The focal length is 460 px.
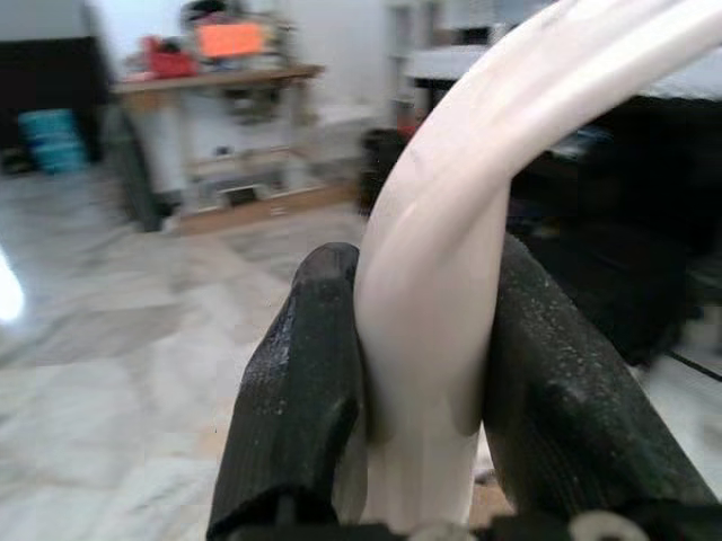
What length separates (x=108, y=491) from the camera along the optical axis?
91.3 cm

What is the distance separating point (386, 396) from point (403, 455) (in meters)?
0.014

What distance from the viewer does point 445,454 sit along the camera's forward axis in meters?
0.076

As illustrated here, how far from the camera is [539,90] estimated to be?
3.09 inches

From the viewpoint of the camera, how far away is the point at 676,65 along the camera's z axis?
72mm

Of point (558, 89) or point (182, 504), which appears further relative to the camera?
point (182, 504)

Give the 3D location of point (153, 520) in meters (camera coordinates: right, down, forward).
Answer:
(-0.397, 0.492, 0.861)

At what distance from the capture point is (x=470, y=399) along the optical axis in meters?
0.070

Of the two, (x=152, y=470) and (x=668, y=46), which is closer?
(x=668, y=46)

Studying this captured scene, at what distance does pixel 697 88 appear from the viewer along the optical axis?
1044 millimetres

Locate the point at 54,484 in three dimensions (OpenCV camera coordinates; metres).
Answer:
(-0.635, 0.458, 0.934)

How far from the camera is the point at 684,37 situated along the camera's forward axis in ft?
0.219

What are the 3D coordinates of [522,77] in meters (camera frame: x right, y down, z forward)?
(0.029, -0.033, 0.081)

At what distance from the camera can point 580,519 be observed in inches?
2.80

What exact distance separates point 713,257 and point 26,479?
146.1cm

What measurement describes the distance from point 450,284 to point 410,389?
18 mm

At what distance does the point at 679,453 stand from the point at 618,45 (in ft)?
0.228

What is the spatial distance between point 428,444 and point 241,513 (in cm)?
3.4

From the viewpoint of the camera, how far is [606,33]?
71 mm

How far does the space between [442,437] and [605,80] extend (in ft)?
0.209

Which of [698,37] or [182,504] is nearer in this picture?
[698,37]
